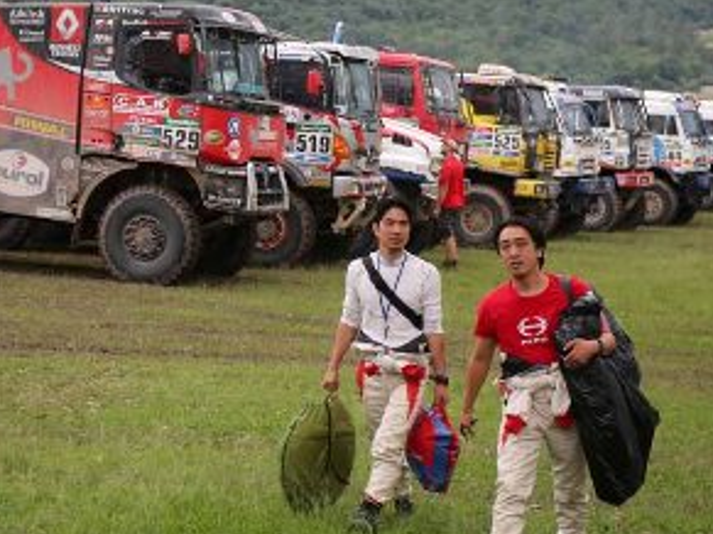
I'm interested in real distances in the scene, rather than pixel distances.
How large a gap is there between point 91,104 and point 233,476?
9.86m

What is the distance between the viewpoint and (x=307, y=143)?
2101 centimetres

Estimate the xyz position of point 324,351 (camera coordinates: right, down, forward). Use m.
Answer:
(-0.28, 0.74, 14.48)

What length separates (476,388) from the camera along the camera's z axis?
779 cm

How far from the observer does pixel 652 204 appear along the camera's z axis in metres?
36.6

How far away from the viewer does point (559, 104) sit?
99.0 ft

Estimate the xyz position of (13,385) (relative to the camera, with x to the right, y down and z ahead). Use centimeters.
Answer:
(-242, 84, 1150)

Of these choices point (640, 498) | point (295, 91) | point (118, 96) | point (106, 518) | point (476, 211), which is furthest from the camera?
point (476, 211)

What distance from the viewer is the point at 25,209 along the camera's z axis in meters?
18.5

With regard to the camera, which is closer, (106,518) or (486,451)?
(106,518)

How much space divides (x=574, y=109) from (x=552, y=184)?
3626mm

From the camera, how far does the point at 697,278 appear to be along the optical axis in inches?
923

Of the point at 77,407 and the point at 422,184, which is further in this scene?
the point at 422,184

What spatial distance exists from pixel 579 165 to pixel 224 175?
13337 millimetres

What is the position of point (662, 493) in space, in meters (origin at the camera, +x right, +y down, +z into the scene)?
(1.73, 1.28, 9.55)

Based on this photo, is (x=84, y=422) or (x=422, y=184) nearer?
(x=84, y=422)

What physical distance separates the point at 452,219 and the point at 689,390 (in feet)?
42.7

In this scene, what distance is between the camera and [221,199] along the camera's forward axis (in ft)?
58.9

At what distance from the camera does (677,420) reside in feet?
39.7

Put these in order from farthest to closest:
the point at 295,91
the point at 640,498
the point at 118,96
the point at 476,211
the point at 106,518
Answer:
the point at 476,211 > the point at 295,91 > the point at 118,96 > the point at 640,498 > the point at 106,518

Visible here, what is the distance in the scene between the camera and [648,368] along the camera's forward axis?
15.0 metres

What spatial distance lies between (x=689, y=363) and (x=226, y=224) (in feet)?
19.5

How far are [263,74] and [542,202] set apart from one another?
9.71m
